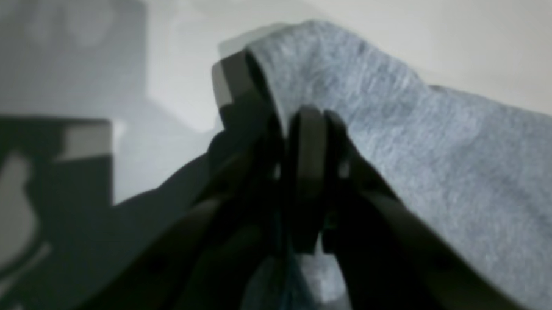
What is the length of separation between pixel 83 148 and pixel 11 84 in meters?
0.03

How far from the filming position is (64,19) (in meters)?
0.12

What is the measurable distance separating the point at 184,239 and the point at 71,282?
7.7 centimetres

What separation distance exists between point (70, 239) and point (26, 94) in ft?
0.17

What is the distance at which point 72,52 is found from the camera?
118 mm

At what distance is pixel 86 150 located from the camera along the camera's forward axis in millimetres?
120

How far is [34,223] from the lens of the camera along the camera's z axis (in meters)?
0.12

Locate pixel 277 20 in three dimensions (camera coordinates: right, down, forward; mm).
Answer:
(1, -56, 139)

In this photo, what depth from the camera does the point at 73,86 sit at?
0.388ft

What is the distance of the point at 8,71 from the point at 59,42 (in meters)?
0.02

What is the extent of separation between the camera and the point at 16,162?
11.4 cm

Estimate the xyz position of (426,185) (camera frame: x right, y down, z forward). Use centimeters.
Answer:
(7.4, 1.5, 15.8)

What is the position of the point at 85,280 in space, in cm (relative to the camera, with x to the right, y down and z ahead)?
(-6.6, 4.4, 12.0)

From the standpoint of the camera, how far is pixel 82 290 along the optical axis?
120mm

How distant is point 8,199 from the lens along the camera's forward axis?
4.48 inches

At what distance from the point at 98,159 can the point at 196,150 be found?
0.110ft

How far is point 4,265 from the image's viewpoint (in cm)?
11.4

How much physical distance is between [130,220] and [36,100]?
51 millimetres
